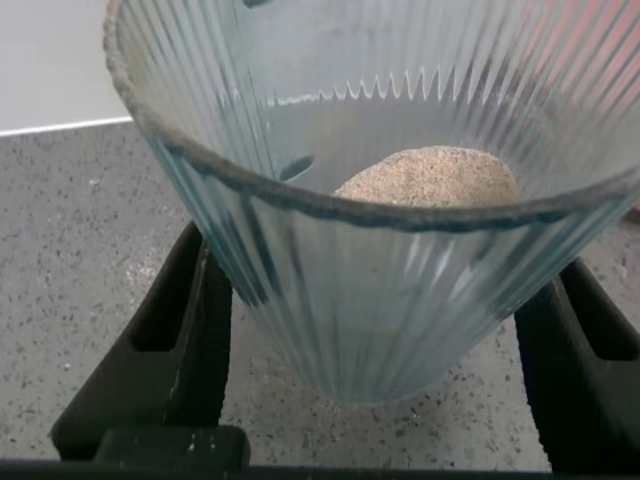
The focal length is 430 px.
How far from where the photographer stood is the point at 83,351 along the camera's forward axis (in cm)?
22.6

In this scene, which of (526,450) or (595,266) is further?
(595,266)

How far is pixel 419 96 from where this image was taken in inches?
5.18

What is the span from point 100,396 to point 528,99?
0.112 meters

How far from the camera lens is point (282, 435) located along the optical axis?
0.191m

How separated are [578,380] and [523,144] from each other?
0.061m

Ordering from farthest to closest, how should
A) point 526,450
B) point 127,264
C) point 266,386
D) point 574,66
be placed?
1. point 127,264
2. point 266,386
3. point 526,450
4. point 574,66

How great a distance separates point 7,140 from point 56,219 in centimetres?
10.7

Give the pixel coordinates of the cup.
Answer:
(378, 294)

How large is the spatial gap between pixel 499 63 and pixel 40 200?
296mm

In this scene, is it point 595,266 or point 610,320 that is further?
point 595,266

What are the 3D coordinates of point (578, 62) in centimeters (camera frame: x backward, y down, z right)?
(-9.0, -3.8, 5.5)

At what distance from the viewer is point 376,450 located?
0.184m

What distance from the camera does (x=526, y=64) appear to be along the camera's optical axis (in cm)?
10.3

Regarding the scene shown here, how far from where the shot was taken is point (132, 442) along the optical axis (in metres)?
0.061

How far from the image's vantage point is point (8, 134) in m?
0.335

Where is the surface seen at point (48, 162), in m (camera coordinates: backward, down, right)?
(-0.312, -0.056, -0.195)

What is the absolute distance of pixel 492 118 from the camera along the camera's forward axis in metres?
0.118
